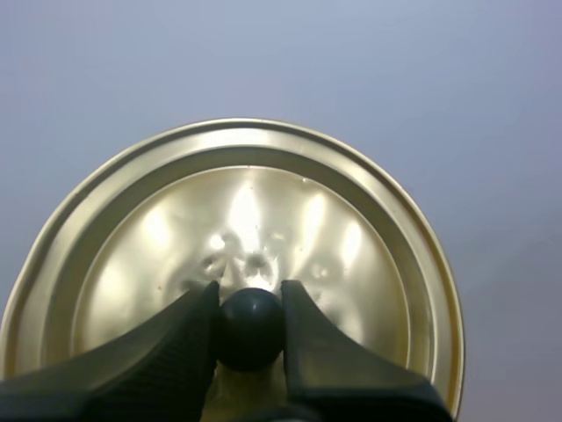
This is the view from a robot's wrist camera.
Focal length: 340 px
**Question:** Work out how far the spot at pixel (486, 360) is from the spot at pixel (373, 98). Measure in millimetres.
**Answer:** Around 341 millimeters.

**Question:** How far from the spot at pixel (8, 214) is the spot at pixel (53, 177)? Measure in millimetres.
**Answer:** Around 54 millimeters.

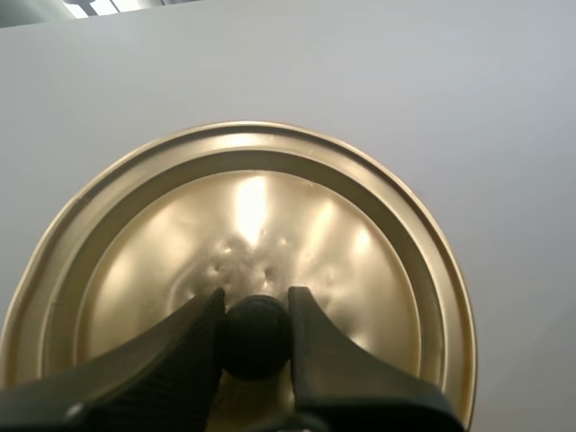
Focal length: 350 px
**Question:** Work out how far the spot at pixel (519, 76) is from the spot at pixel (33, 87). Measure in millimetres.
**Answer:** Around 549 millimeters.

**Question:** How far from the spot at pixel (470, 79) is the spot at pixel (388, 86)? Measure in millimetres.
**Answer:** Around 97 millimeters.

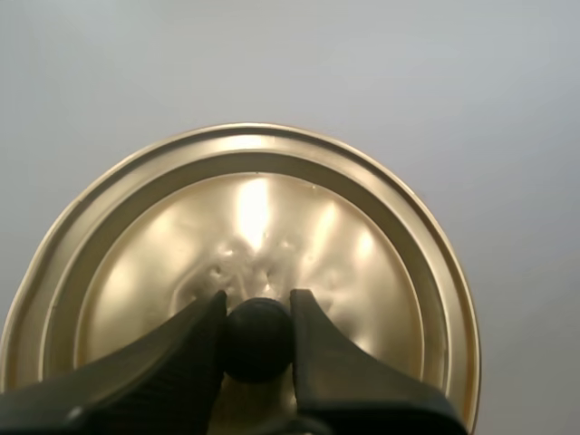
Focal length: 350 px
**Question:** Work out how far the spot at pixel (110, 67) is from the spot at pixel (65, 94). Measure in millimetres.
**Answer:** Around 40 millimeters.

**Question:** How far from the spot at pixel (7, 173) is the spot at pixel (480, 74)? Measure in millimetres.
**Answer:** Around 373 millimeters.

